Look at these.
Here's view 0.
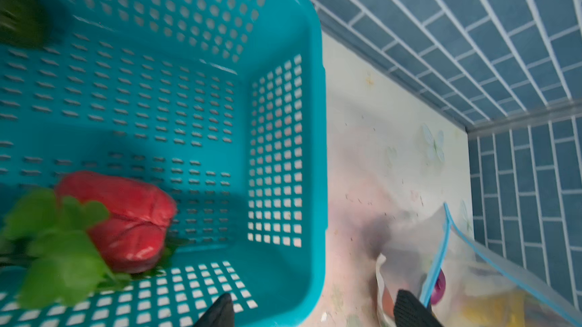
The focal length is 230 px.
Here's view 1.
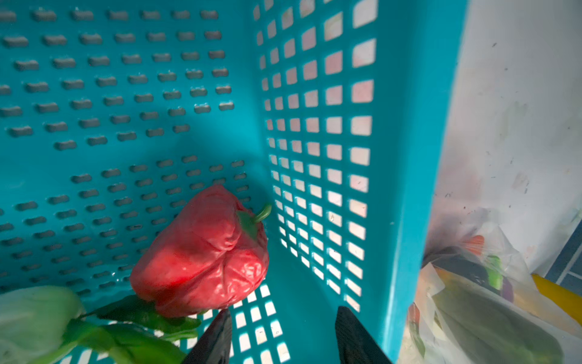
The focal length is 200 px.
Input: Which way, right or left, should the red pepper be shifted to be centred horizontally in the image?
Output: right
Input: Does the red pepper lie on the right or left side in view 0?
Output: left
